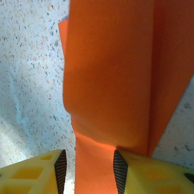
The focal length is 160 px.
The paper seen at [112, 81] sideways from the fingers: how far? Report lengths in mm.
right: 10 mm
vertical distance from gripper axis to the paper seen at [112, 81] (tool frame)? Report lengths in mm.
up: 46 mm
